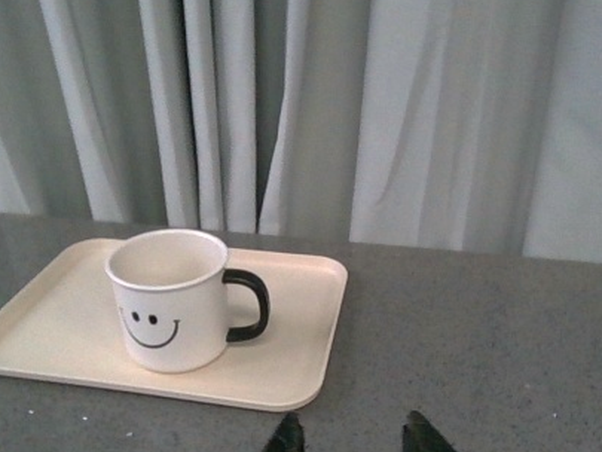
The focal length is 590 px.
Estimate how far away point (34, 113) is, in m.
0.696
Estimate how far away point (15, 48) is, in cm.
65.3
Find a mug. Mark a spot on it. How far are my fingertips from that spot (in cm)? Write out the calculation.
Where the fingertips would meet: pixel (351, 429), depth ≈ 10.0 cm
Mug: pixel (167, 333), depth ≈ 45.0 cm
Ahead = object depth - fingertip depth = 45.0 - 10.0 = 35.0 cm
Right of the fingertips ≈ -11.3 cm
Down from the fingertips ≈ 0.6 cm
Straight-line distance = sqrt(ahead^2 + right^2 + down^2) = sqrt(35.0^2 + (-11.3)^2 + 0.6^2) = 36.8 cm
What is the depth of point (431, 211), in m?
0.636
